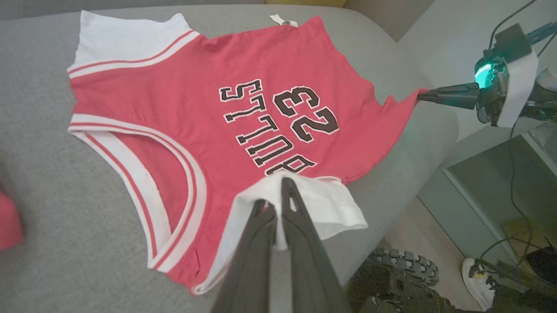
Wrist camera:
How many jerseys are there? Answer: There is one jersey.
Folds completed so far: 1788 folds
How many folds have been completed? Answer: 1788 folds have been completed.
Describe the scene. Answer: A red sports jersey with white trim lies partly folded on a grey surface. A gripper is in the foreground, and another gripper with a glowing teal light holds the fabric on the right. Below the surface, a black wheel and part of a shoe can be seen on the floor.
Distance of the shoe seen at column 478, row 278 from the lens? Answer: about 28.7 inches
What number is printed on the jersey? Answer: 23, in black with a white outline
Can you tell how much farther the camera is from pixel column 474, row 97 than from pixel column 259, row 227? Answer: about 8.0 inches
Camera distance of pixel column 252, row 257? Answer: about 2.5 inches
